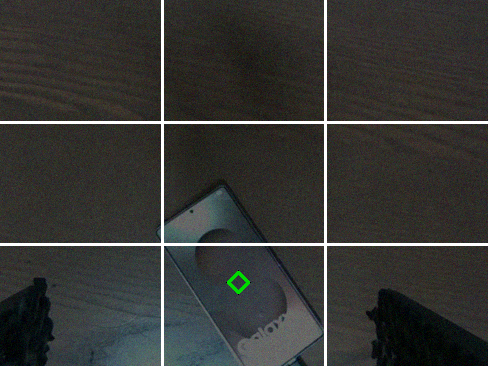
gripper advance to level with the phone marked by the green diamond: 168 millimetres.
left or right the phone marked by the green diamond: Right.
